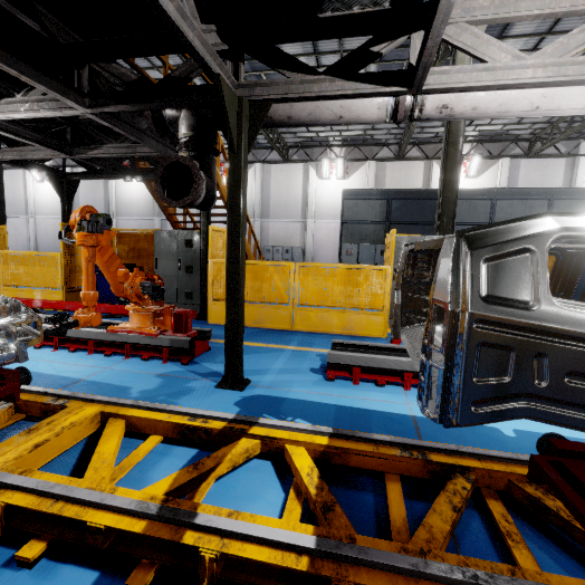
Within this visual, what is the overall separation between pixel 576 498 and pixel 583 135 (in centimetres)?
2756

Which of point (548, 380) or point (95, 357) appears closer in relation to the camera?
point (548, 380)

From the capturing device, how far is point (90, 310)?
4.30 meters

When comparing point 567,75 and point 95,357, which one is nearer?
point 567,75

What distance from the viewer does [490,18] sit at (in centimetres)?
364

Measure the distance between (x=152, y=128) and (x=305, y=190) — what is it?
21738 mm

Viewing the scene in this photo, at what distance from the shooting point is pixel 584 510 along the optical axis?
6.24ft

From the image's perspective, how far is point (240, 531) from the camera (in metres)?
1.78

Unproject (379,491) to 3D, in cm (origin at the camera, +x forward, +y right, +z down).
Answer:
(257, 62, 144)

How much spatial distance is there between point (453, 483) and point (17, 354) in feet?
12.4

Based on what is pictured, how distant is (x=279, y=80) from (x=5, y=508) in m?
4.41

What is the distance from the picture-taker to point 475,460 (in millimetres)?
2658

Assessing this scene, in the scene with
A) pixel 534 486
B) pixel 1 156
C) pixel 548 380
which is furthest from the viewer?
pixel 1 156

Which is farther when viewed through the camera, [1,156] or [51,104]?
[1,156]

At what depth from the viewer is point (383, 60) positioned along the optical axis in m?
14.3

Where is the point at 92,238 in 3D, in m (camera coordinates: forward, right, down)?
(4.19, -2.41, -0.64)

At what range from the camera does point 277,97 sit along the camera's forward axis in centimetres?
406

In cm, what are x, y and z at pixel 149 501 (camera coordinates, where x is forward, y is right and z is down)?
(200, -84, 122)

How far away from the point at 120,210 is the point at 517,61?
29.7 m

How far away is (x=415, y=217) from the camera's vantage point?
50.5 ft

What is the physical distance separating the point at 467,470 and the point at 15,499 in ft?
9.58

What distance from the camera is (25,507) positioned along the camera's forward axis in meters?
1.90

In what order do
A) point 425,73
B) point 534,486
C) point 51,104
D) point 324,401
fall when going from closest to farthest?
1. point 534,486
2. point 425,73
3. point 324,401
4. point 51,104
